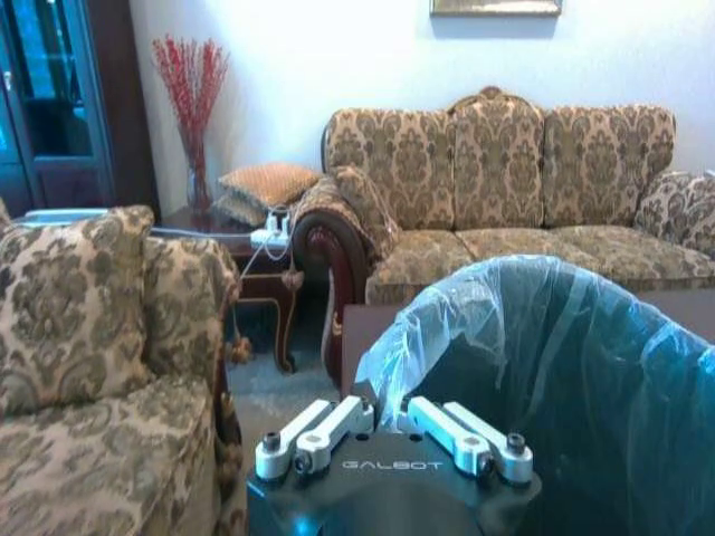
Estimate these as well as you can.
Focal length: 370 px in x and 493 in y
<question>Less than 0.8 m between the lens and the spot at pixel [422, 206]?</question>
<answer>No</answer>
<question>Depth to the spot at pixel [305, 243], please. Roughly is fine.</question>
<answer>1.5 m</answer>
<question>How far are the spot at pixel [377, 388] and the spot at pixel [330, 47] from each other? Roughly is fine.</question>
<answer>2.2 m</answer>
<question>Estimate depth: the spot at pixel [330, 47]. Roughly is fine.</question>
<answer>2.1 m</answer>
